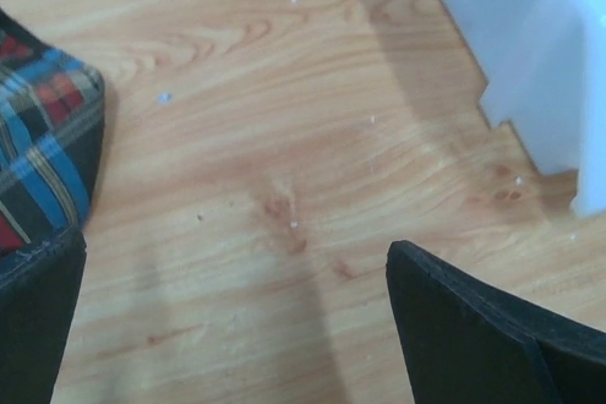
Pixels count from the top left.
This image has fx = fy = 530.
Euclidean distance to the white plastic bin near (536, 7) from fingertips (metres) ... 0.126
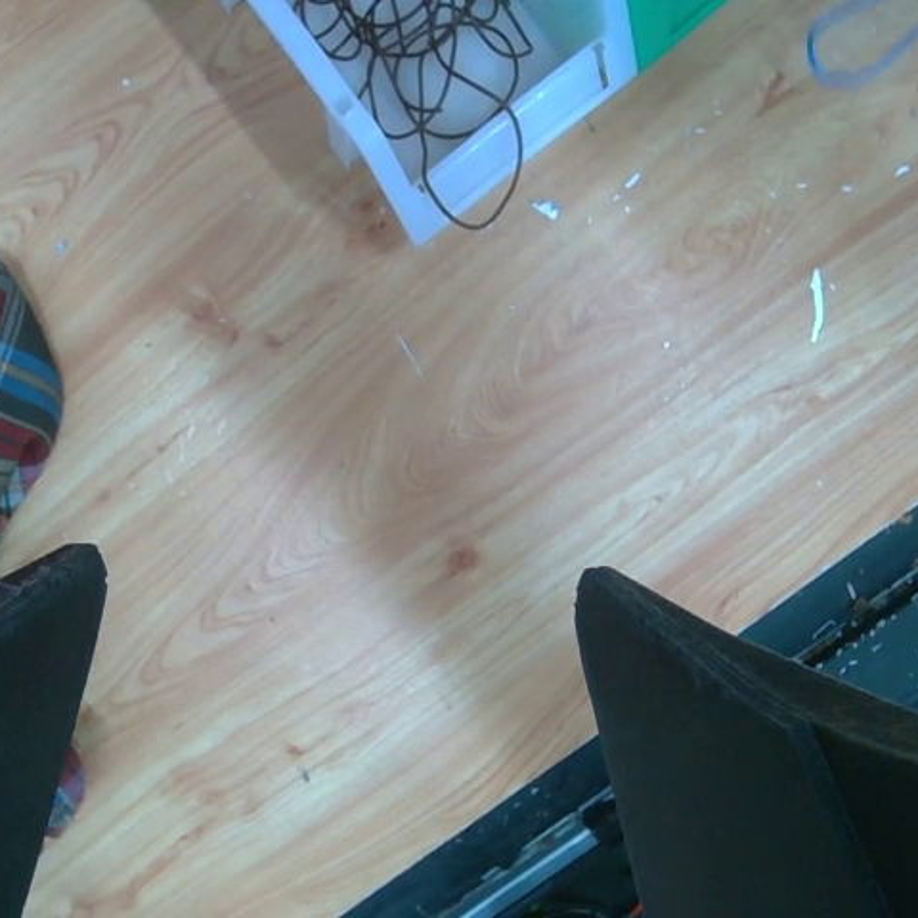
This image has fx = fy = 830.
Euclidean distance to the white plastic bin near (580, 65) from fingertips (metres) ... 0.285
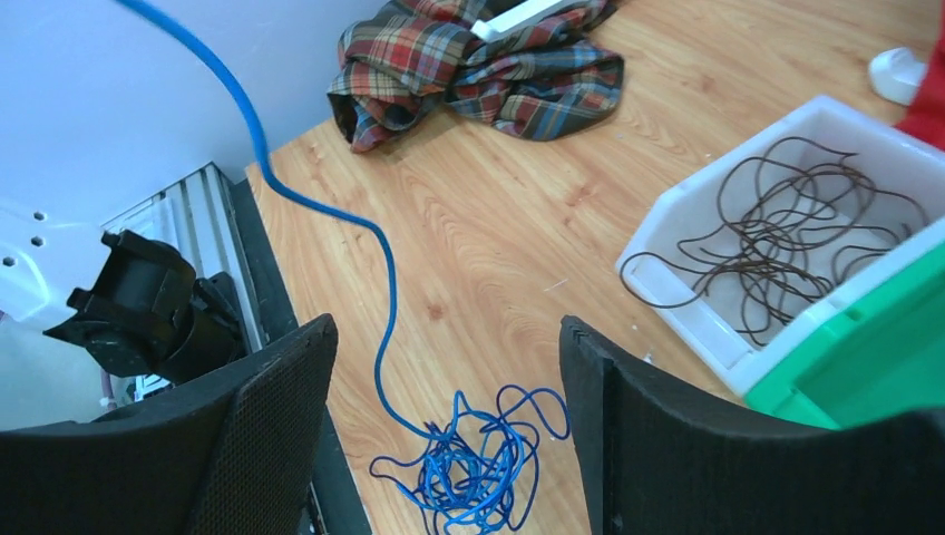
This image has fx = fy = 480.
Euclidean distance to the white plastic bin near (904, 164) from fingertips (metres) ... 0.330
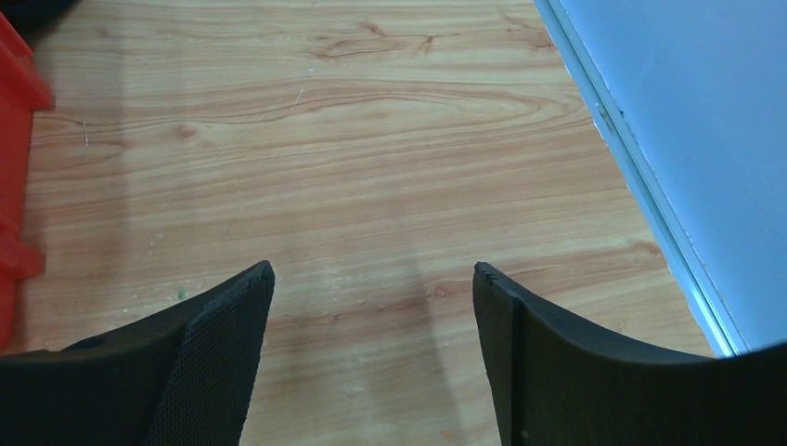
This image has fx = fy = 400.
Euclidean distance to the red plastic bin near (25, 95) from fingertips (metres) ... 0.191
